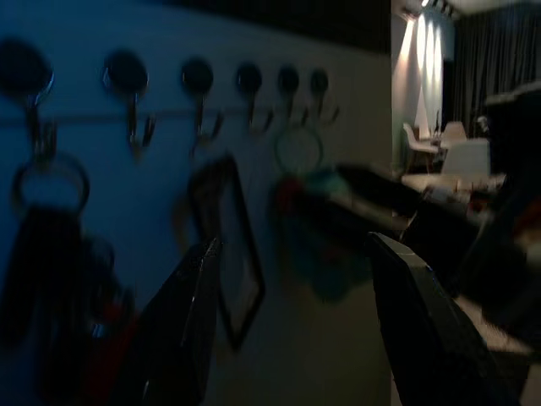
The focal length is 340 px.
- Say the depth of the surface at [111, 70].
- 6.0 inches
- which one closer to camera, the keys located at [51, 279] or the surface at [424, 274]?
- the surface at [424, 274]
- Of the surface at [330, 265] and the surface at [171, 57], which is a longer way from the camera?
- the surface at [330, 265]
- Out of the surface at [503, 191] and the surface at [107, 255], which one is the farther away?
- the surface at [503, 191]
